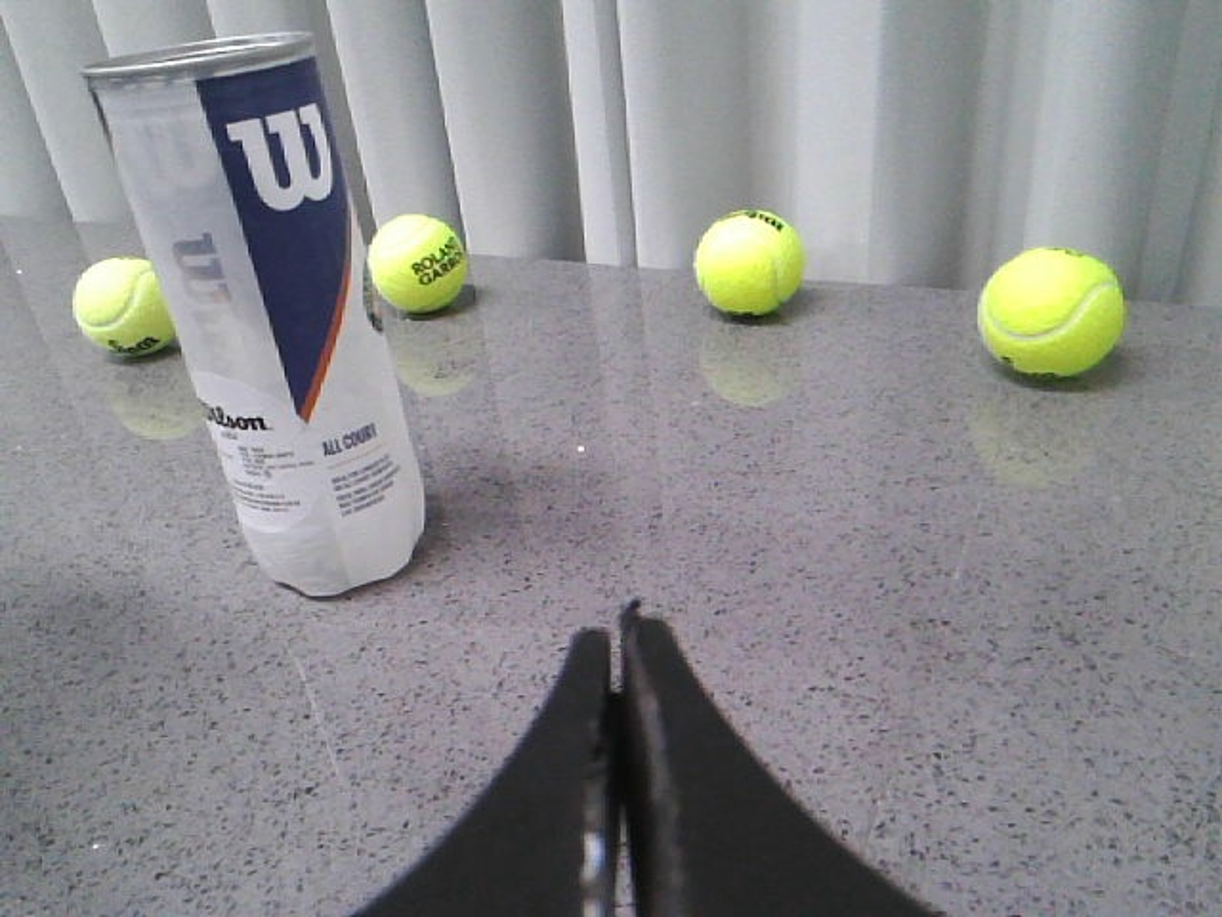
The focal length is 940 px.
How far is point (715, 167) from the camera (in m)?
0.661
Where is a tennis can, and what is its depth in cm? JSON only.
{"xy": [218, 125], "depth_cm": 28.1}
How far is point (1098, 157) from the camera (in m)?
0.556
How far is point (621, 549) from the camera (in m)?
0.398
